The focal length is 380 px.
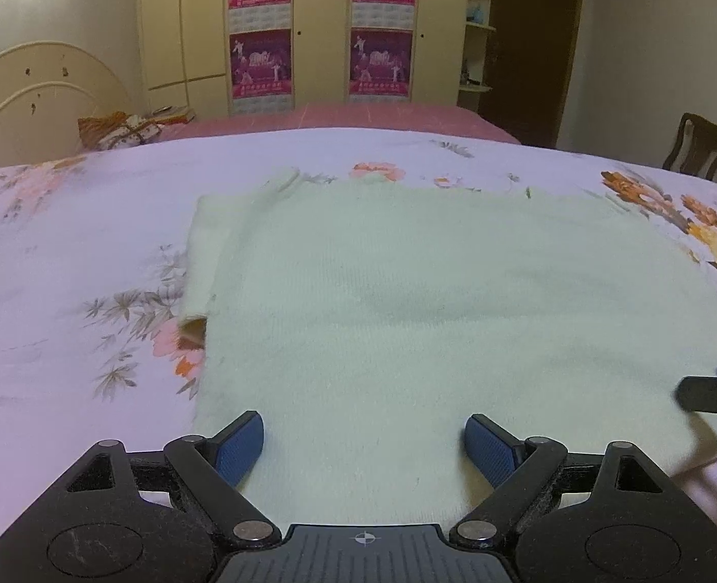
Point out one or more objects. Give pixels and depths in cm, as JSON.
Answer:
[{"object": "floral bedsheet", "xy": [59, 282], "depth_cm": 21.6}, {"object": "pale green garment", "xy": [416, 307], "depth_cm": 19.4}, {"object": "wardrobe", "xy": [187, 37], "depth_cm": 182.1}]

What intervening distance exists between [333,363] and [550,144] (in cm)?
364.3

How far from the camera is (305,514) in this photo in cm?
11.2

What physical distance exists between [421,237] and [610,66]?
10.812ft

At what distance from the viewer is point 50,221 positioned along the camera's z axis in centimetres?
28.0

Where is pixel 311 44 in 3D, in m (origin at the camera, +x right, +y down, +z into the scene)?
(-0.294, -1.550, 2.004)

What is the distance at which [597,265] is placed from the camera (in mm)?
237

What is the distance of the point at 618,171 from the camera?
0.456 metres

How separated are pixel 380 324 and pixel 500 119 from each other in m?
3.248

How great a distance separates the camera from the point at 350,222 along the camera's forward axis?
0.252 meters

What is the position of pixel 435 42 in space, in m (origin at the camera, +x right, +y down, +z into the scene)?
(0.480, -1.639, 2.064)

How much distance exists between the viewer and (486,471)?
0.114 meters

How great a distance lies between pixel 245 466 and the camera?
0.376 feet

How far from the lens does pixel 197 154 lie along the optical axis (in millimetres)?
396

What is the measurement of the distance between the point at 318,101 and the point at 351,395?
247.2cm

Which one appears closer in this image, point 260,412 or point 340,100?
point 260,412

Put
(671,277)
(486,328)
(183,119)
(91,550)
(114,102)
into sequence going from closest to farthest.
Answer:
(91,550) < (486,328) < (671,277) < (114,102) < (183,119)

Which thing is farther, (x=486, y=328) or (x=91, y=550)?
(x=486, y=328)
